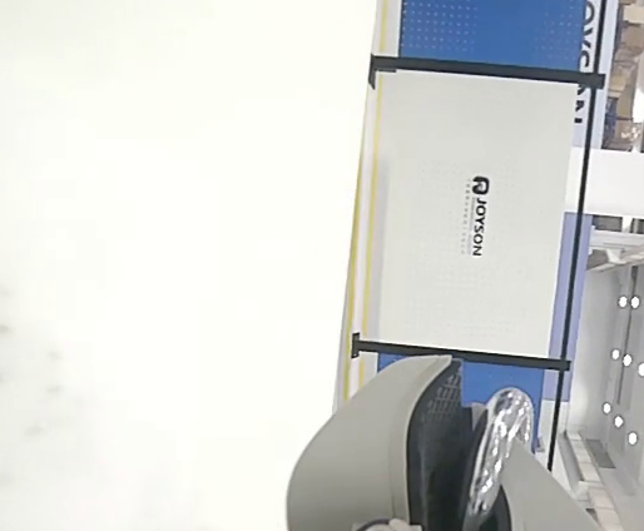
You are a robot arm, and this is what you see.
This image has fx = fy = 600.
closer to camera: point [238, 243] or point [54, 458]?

point [54, 458]

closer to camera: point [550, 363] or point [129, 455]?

point [129, 455]

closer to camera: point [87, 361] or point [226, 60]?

point [87, 361]

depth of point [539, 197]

approximately 297.4 centimeters

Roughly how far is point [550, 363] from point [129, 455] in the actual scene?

approximately 289.9 centimeters

